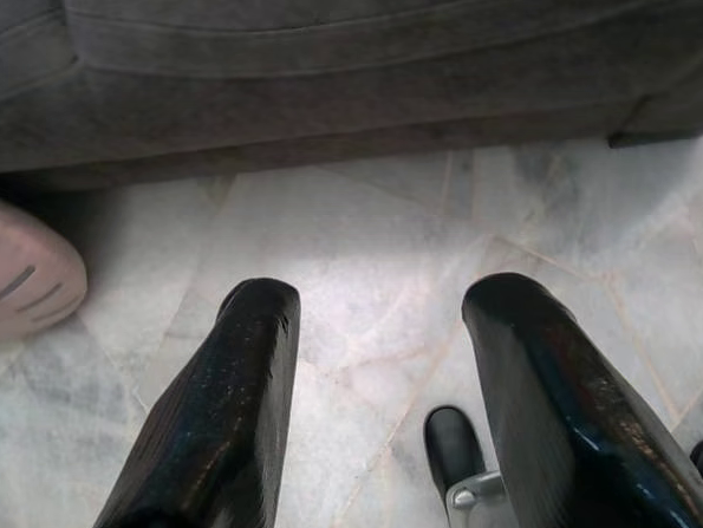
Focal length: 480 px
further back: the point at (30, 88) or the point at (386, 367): The point at (386, 367)
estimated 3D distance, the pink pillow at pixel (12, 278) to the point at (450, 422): 60 centimeters
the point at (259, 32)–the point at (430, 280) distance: 42 centimeters
